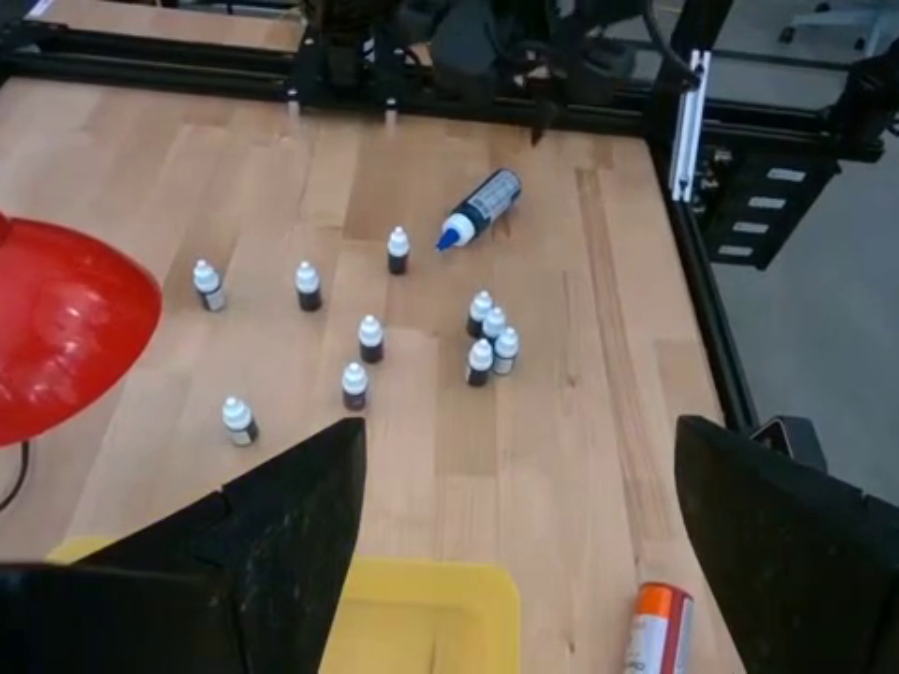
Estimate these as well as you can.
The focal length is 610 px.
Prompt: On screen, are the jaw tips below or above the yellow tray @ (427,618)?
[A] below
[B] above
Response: B

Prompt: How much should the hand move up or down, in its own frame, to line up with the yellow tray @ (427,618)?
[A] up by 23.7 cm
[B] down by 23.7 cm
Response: B

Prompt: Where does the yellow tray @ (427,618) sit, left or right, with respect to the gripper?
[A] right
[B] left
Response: B

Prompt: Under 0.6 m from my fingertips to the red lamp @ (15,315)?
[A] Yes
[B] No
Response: A

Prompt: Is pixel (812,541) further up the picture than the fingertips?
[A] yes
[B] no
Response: B

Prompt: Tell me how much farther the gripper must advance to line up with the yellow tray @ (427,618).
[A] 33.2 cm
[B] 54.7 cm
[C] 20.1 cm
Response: C

